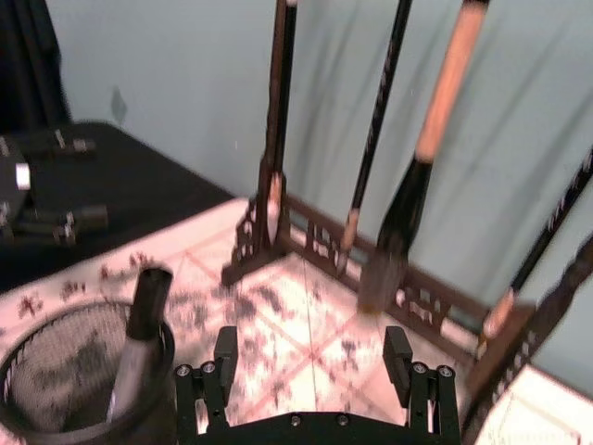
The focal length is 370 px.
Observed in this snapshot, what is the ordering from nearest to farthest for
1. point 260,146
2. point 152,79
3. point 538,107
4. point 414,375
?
1. point 414,375
2. point 538,107
3. point 260,146
4. point 152,79

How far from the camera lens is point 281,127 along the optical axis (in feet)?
0.972

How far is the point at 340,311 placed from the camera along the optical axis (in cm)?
36.8

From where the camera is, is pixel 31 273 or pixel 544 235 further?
pixel 31 273

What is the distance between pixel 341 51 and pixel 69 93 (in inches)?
29.24

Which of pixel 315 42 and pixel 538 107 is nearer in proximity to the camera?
pixel 538 107

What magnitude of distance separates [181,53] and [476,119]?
0.415 m

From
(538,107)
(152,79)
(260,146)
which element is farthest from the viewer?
(152,79)

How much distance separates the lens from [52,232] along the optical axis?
0.888 ft

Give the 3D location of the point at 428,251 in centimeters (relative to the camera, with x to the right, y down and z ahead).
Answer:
(13.8, 3.0, 37.5)

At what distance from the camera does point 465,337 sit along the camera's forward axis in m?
0.344

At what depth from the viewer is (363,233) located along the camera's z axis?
420 mm

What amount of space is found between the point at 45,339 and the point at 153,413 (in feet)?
0.282

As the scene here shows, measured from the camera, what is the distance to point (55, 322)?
22.1 cm

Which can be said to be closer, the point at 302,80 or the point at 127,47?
the point at 302,80

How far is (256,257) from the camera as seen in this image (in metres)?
0.391

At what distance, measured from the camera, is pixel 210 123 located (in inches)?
21.05

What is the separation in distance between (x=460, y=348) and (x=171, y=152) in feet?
1.761

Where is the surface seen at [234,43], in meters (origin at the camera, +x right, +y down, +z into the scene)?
(-0.073, -0.222, 0.450)

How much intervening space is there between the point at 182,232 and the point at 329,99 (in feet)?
0.776

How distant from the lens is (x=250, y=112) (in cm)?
47.5

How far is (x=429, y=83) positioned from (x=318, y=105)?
0.409 feet

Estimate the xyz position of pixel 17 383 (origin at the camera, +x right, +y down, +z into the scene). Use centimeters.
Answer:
(-15.2, 8.9, 19.9)
